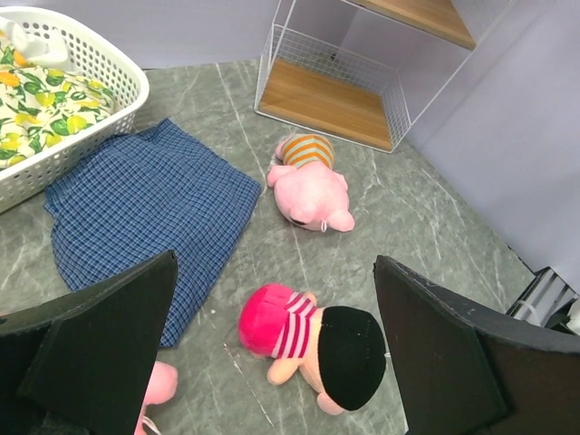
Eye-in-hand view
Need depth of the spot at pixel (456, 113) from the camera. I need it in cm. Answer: 75.8 cm
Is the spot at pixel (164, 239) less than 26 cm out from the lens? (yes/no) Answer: No
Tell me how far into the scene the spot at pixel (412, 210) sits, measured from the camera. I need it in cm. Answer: 67.9 cm
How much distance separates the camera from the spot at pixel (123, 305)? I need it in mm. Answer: 103 mm
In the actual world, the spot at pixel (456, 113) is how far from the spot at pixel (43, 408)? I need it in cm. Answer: 84.3 cm
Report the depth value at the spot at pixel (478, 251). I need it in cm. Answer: 68.3 cm
